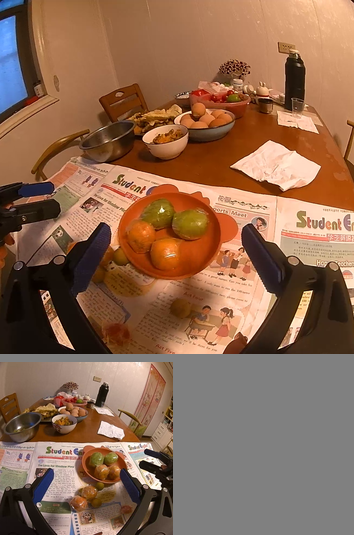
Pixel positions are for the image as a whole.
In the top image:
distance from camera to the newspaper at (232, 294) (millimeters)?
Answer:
About 155 millimeters from the camera.
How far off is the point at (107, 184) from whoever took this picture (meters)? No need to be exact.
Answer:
It's roughly 0.36 meters from the lens.
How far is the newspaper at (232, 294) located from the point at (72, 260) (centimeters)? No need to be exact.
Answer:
Roughly 18 centimeters.
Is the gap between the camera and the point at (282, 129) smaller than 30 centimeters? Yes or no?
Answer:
No
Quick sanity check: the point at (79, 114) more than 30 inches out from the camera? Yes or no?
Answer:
Yes
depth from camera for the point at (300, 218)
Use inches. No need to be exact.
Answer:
I'd estimate 8 inches.
